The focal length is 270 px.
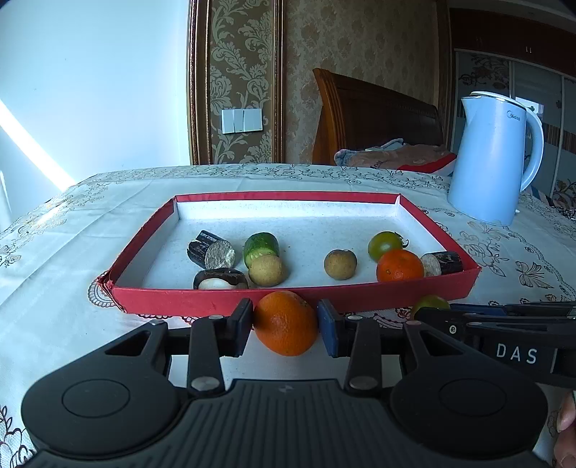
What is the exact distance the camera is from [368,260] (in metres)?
0.265

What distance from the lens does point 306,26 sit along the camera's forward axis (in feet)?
3.206

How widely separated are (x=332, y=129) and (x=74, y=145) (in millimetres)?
1058

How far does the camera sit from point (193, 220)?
0.344m

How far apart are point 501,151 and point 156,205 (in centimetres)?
58.7

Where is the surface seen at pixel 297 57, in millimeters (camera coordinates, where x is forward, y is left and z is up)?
(1024, -57, 827)

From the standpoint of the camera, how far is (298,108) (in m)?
1.143

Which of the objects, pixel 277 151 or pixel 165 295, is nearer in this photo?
pixel 165 295

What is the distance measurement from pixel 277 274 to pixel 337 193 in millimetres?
176

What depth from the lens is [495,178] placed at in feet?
1.143

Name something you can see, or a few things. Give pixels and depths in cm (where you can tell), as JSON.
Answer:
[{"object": "blue kettle", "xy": [493, 158], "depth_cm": 34.2}, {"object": "orange mandarin", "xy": [286, 324], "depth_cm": 13.5}, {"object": "red tray", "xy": [230, 304]}]

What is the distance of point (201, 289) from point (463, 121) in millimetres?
3824

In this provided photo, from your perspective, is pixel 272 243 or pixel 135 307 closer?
pixel 135 307

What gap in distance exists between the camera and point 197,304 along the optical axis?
18.1 cm

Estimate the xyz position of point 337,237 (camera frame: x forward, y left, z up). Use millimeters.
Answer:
(308, -61, 2)

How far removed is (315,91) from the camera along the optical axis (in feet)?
3.818

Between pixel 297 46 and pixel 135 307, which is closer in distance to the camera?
pixel 135 307

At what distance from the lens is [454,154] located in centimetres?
170.3
